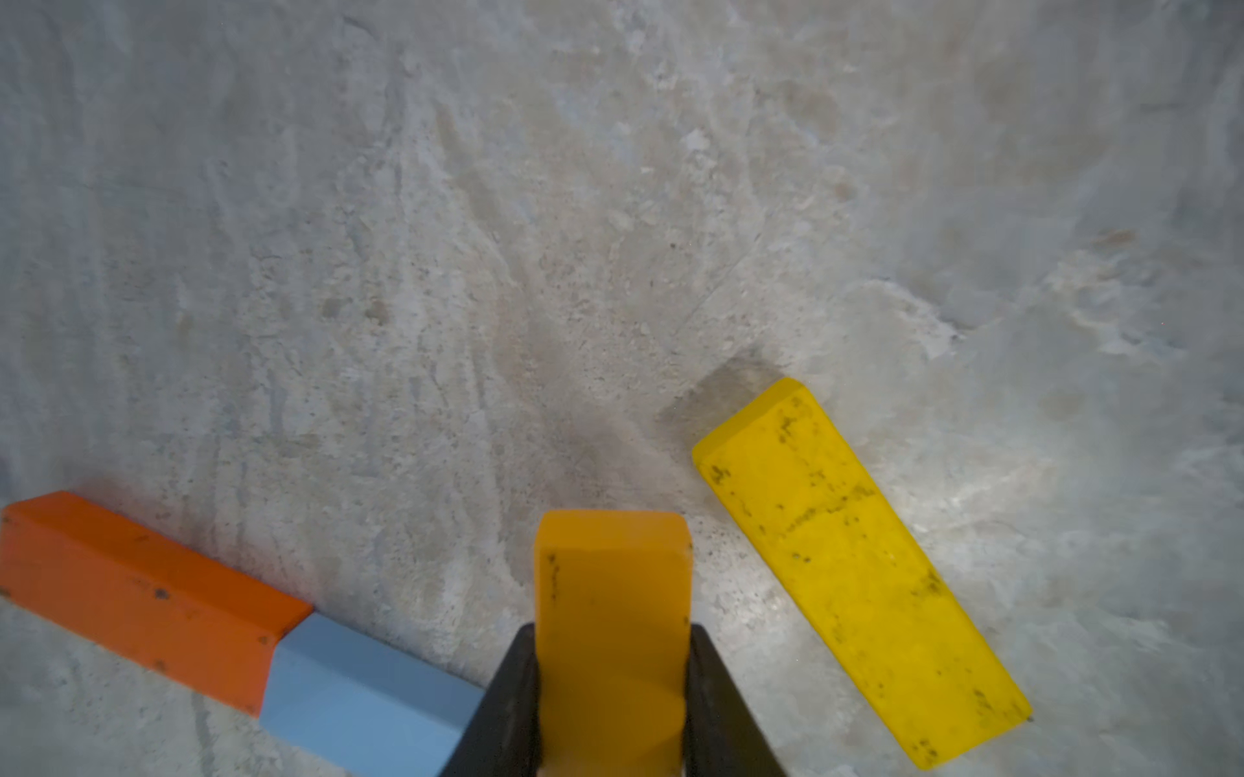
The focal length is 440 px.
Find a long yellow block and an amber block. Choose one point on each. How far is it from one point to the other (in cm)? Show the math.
Long yellow block: at (856, 572), depth ≈ 9.8 cm
Amber block: at (613, 578), depth ≈ 7.9 cm
Gap across the image ≈ 5.5 cm
Depth gap = 9.8 - 7.9 = 1.9 cm
Distance = sqrt(gap across the image^2 + depth gap^2) = sqrt(5.5^2 + 1.9^2) = 5.8 cm
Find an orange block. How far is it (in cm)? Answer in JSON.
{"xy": [135, 591], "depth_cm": 12.2}
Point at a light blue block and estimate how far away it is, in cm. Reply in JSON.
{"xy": [363, 700], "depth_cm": 12.0}
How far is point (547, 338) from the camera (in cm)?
11.3
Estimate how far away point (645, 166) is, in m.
0.10
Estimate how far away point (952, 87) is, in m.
0.09
